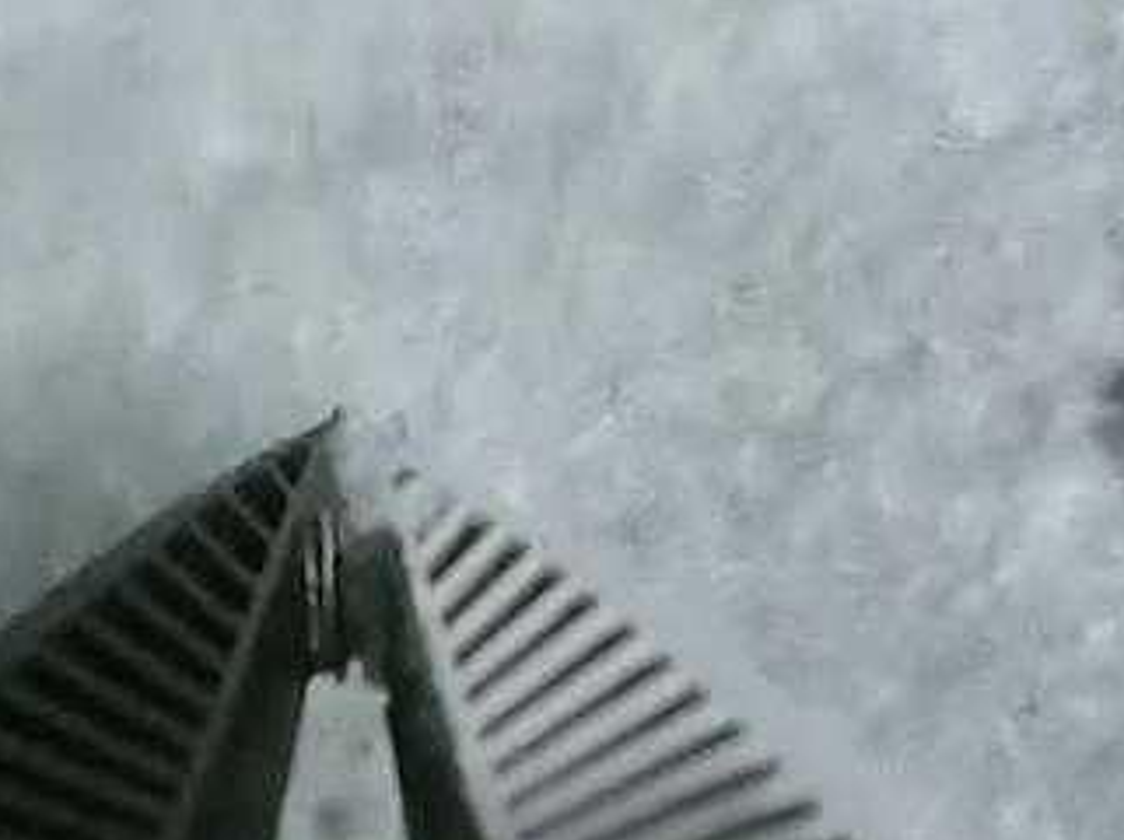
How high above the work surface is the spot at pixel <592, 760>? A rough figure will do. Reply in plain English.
The spot at pixel <592, 760> is 12 centimetres above the work surface.

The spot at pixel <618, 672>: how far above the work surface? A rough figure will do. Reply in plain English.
Measured up from the work surface, the spot at pixel <618, 672> is at 11 centimetres.

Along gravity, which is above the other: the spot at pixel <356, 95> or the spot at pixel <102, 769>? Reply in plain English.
Of the spot at pixel <356, 95> and the spot at pixel <102, 769>, the spot at pixel <102, 769> is higher.

